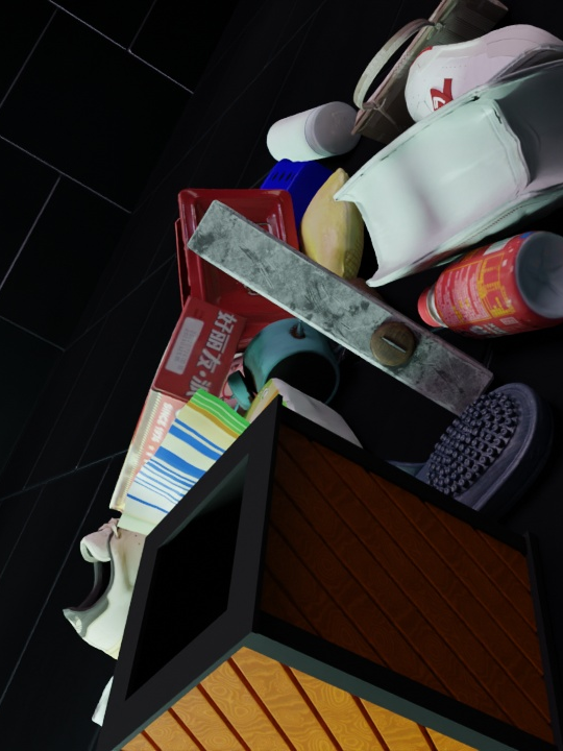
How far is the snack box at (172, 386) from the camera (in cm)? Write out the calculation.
Edges: (206, 301), (119, 511)
Physical size across the line of sight: about 21.8 cm
Size in pixels = sqrt((206 - 119)^2 + (511 - 301)^2) = 227 px
Focal length: about 960 px
Depth = focal length * physical size / size in pixels = 960 * 21.8 / 227 = 92.2 cm
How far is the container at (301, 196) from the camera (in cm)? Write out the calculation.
Edges: (332, 171), (296, 229)
Physical size across the line of sight: about 8.1 cm
Size in pixels = sqrt((332 - 296)^2 + (229 - 171)^2) = 68 px
Depth = focal length * physical size / size in pixels = 960 * 8.1 / 68 = 114.4 cm
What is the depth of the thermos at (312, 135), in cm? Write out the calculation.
Edges: (265, 140), (355, 121)
Physical size across the line of sight: about 12.6 cm
Size in pixels = sqrt((355 - 265)^2 + (140 - 121)^2) = 92 px
Depth = focal length * physical size / size in pixels = 960 * 12.6 / 92 = 131.5 cm
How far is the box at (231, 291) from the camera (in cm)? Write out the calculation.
Edges: (237, 188), (237, 350)
Physical size across the line of sight: about 17.2 cm
Size in pixels = 350 - 188 = 162 px
Depth = focal length * physical size / size in pixels = 960 * 17.2 / 162 = 101.9 cm
